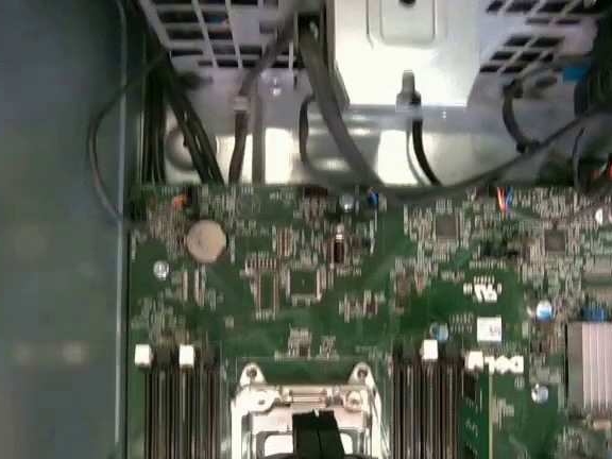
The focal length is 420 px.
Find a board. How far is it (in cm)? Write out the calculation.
Location: (455, 294)
Endpoints: (129, 344), (567, 348)
Size in pixels = √((567 − 129)² + (348 − 344)²) = 438 px
Real size ≈ 22.6 cm
Distance = focal length × real size ÷ size in pixels = 420 × 22.6 ÷ 438 = 21.7 cm
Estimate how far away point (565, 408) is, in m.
0.216
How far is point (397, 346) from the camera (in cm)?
21.4
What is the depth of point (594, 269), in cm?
21.9
